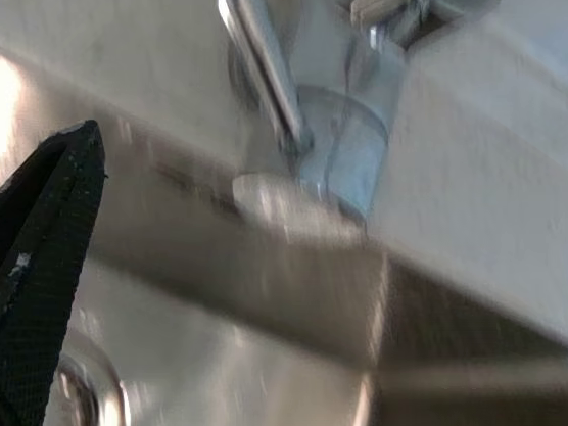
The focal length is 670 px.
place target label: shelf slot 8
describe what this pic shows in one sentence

A blurry, tilted close-up of a stainless steel sink with a metal faucet at its back edge, a round drain at the lower left and a black gripper finger at the left edge.

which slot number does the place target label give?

Slot 8

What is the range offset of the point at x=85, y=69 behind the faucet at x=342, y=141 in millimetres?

38 mm

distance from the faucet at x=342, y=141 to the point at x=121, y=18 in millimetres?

107 mm

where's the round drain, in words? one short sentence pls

The round drain is in the bottom of the metal sink.

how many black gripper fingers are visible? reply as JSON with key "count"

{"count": 1}

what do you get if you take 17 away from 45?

45 minus 17 is 28.

